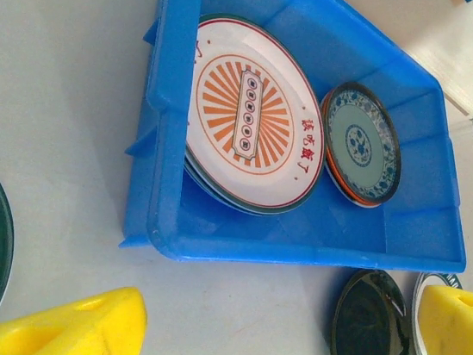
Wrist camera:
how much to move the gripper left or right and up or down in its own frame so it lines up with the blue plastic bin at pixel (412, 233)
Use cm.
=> To line the gripper up with the blue plastic bin at pixel (412, 233) in its own frame, it should move 16.6 centimetres to the right and 17.3 centimetres down.
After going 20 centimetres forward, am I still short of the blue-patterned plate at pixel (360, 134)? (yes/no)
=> Yes
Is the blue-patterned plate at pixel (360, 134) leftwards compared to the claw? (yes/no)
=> No
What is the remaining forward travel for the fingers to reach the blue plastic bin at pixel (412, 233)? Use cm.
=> Roughly 28.1 centimetres ahead of the tips.
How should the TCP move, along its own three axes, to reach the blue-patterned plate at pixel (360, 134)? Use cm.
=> Shift 10.2 centimetres to the right, 6.4 centimetres down and 33.9 centimetres forward.
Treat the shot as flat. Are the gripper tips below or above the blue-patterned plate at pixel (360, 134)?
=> The gripper tips appear below the blue-patterned plate at pixel (360, 134) in the shot.
